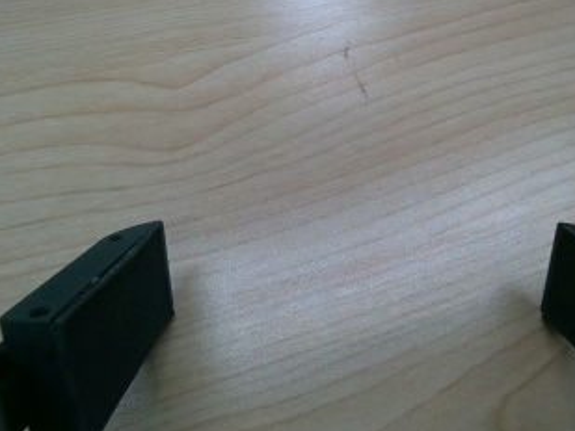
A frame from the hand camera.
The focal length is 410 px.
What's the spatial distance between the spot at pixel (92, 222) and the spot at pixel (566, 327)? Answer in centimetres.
11.9 centimeters or so.
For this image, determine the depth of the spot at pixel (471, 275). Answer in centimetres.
It's roughly 10.0 centimeters from the lens.
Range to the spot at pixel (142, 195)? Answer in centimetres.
About 11.7 centimeters from the camera.
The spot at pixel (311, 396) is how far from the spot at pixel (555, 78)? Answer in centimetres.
Close to 12.6 centimeters.
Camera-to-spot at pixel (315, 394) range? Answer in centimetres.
Approximately 9.0 centimeters.
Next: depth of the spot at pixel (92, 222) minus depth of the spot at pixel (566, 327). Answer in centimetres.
3.5 centimeters farther.
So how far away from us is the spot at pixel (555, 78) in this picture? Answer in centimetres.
Close to 12.7 centimeters.
